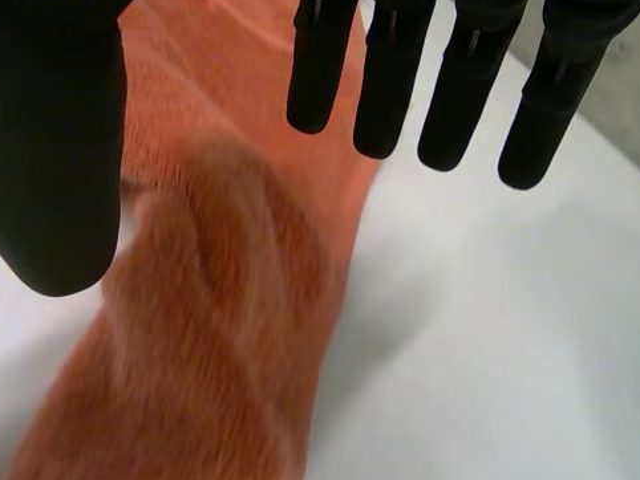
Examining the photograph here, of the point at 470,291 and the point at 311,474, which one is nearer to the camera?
the point at 311,474

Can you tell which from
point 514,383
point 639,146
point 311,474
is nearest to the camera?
point 311,474

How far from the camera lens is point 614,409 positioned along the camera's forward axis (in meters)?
0.276

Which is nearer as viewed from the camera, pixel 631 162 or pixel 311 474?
pixel 311 474

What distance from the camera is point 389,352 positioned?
228 mm

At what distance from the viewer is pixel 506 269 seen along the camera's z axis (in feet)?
1.014

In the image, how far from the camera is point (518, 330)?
280 millimetres

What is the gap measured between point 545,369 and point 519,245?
91 millimetres

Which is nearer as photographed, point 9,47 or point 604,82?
point 9,47

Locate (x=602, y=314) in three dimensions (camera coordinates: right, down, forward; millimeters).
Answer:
(179, 48, 330)

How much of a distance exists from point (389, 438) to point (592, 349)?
0.540 ft

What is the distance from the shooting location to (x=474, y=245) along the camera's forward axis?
308mm

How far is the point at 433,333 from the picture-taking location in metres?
0.248

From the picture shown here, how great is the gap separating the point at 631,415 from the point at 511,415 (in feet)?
0.302

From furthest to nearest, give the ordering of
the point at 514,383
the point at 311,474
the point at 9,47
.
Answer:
1. the point at 514,383
2. the point at 311,474
3. the point at 9,47

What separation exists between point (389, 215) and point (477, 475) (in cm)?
13.6

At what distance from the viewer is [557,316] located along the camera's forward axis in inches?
12.02

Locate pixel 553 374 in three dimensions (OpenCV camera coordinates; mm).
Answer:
(121, 70, 269)

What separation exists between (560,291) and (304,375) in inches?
7.99

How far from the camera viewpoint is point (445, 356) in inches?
9.51

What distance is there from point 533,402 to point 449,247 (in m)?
0.093

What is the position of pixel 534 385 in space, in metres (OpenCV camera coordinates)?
(0.107, 0.072, 0.258)

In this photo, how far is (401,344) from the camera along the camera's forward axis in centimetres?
23.4
